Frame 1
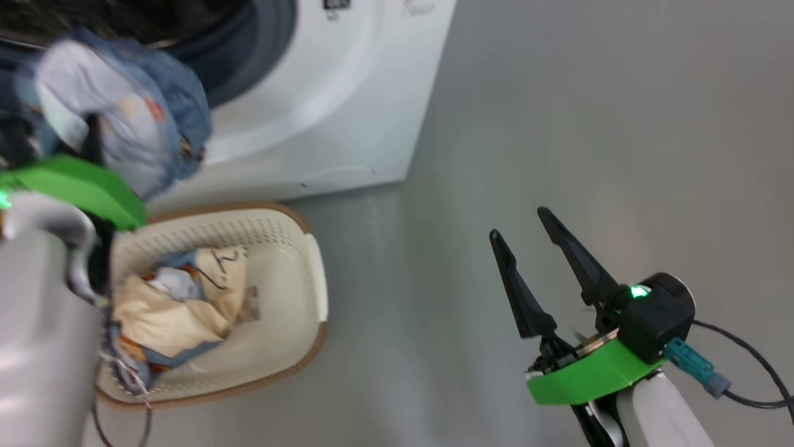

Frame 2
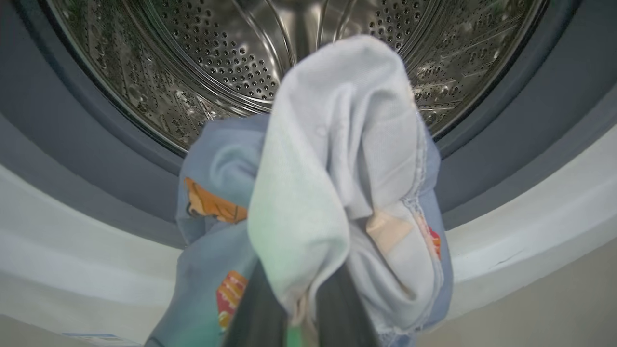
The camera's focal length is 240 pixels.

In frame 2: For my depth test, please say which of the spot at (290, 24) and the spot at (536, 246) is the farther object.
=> The spot at (290, 24)
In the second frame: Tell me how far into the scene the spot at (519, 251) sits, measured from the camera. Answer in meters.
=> 0.179 meters
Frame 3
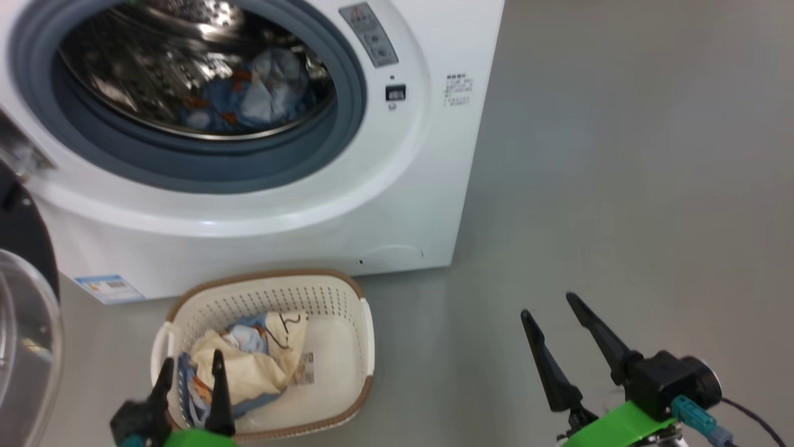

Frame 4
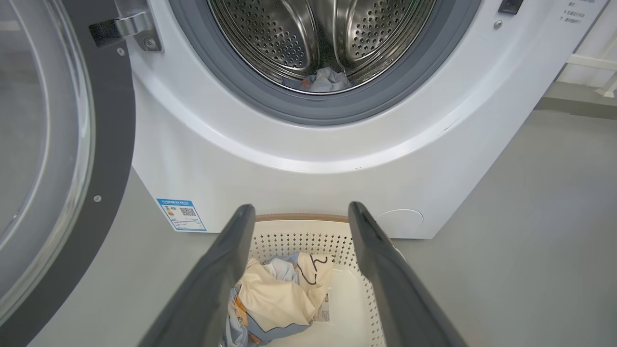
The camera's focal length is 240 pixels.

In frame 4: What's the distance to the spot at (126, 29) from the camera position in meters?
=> 0.211 meters
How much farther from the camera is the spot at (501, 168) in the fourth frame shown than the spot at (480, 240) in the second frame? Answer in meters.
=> 0.555 meters
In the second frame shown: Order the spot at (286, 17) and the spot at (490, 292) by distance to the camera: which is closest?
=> The spot at (490, 292)
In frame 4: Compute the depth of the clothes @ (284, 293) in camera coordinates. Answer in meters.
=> 0.338 meters
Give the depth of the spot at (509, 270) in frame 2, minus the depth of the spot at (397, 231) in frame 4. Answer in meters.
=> -0.294 meters
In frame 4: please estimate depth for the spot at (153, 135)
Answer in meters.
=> 0.313 meters
